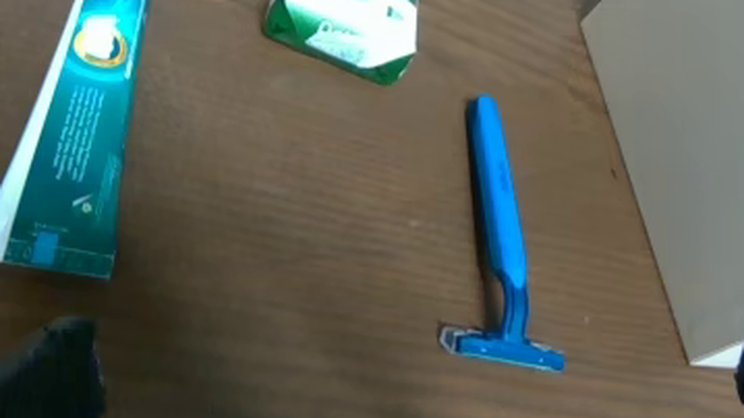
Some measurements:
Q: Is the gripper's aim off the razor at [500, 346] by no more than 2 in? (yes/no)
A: no
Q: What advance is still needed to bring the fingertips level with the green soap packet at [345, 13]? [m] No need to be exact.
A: 0.17 m along the approach axis.
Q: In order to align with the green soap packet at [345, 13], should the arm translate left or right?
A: Pretty sure it's left.
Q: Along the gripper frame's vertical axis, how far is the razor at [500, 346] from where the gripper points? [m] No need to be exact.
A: It's 0.09 m down in the gripper's frame.
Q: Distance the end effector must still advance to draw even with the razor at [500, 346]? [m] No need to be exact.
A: 0.09 m or so.
